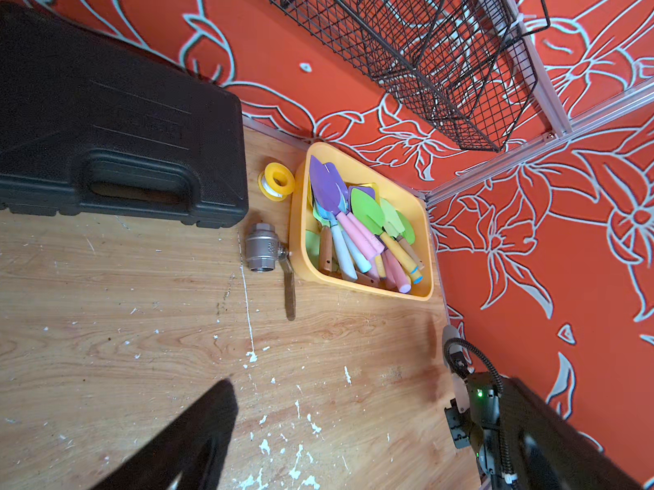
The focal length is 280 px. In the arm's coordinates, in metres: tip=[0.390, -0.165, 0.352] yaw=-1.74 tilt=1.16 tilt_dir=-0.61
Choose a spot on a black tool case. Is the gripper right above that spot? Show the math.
Black tool case: pixel (152, 125)
Spot straight below the gripper: (156, 397)
Gap right in the image: about -0.100 m
Gap up in the image: about 0.262 m
Image right, in the arm's axes = (cos(yaw), sin(yaw)) = (cos(-1.74), sin(-1.74)) = (-0.168, -0.986)
Image up, in the arm's axes = (-sin(yaw), cos(yaw)) = (0.986, -0.168)
Move = gap right * image right + gap up * image up = -0.100 * (-0.168, -0.986) + 0.262 * (0.986, -0.168) = (0.275, 0.055) m
Goal = tip + move = (0.390, -0.165) + (0.275, 0.055) = (0.665, -0.110) m
Distance to move = sqrt(0.275^2 + 0.055^2) = 0.280 m
Lined up (within 0.02 m)? 0.280 >= 0.02, so no
